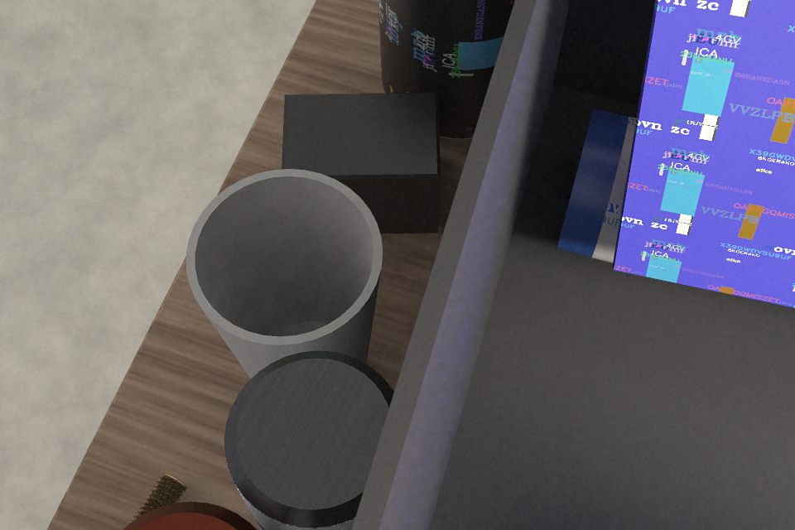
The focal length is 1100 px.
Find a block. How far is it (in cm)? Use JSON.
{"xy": [372, 151], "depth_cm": 45.5}
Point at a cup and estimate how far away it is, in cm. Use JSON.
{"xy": [286, 267], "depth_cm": 43.3}
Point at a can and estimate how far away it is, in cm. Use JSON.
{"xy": [306, 440], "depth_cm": 31.6}
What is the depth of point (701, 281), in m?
0.401
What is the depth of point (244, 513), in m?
0.441
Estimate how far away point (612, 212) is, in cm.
43.9
